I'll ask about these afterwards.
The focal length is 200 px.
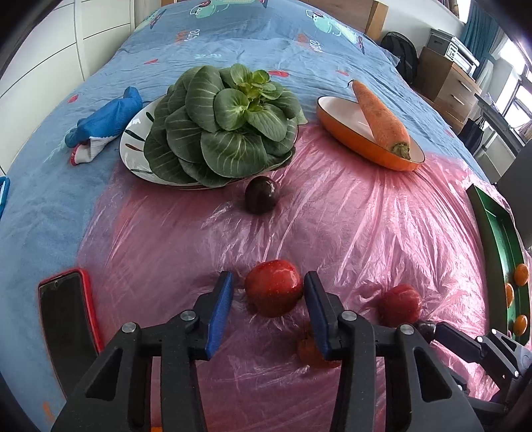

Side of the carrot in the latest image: right.
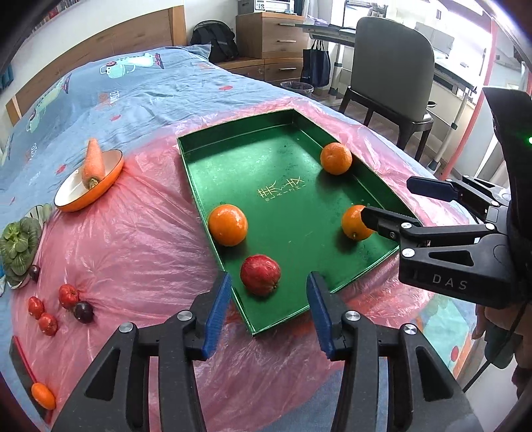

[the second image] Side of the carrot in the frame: left.
